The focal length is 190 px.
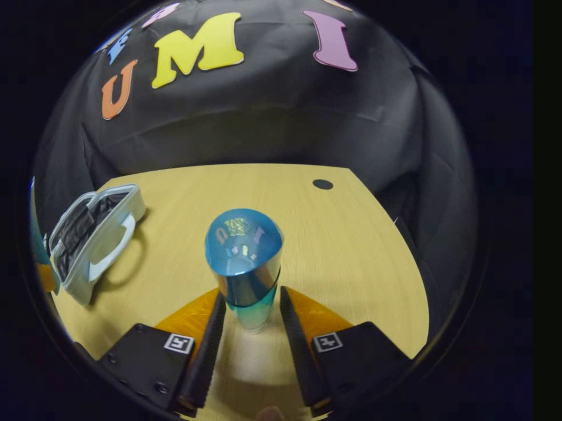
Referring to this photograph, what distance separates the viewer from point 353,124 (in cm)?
47.0

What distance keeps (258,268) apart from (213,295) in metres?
0.08

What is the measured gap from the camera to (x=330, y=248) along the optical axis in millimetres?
260

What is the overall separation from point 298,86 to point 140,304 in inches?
25.16

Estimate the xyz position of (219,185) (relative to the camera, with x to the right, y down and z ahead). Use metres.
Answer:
(-0.148, -0.070, 0.430)

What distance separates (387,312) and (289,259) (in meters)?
0.16

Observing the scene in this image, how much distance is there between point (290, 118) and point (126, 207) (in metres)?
0.49

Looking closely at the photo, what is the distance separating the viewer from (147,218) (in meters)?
0.32

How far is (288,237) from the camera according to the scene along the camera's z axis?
10.97 inches

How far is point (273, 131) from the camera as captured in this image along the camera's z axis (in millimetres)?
500

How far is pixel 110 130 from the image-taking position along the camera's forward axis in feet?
1.54

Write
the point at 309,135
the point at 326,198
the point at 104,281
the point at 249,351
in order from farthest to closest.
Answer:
the point at 309,135
the point at 326,198
the point at 104,281
the point at 249,351

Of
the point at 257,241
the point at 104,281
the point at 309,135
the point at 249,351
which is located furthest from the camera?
the point at 309,135

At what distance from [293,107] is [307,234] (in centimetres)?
40.7

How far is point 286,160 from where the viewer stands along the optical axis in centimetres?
56.1

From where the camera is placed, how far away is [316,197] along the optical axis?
1.242 feet

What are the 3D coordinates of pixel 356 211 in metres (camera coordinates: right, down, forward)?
(0.148, 0.001, 0.341)

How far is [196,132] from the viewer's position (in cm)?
50.6

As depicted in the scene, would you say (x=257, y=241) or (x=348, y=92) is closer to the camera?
(x=257, y=241)

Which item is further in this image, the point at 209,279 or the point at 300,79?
the point at 300,79

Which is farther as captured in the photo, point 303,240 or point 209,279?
point 303,240

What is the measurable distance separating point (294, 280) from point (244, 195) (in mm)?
239

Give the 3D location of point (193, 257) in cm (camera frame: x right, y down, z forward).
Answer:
(-12.5, 7.8, 23.8)
